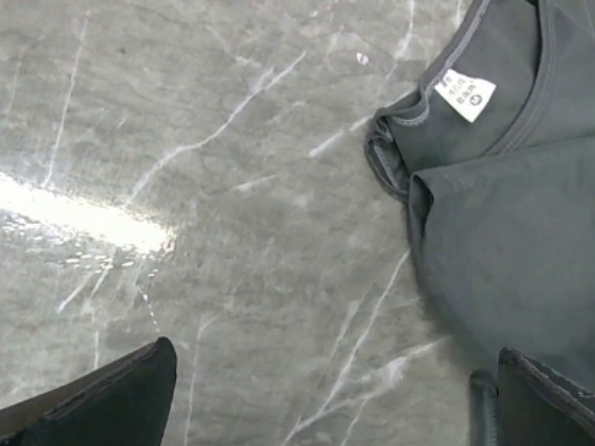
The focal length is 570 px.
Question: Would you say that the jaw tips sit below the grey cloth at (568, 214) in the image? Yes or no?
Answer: Yes.

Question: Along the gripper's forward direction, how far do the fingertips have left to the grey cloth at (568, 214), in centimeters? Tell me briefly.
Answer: 18.2 centimetres from the fingertips.

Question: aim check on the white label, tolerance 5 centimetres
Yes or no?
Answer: No.

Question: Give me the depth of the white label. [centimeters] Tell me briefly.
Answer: Estimated at 33.5 centimetres.

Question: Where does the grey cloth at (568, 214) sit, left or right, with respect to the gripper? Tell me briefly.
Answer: Right.

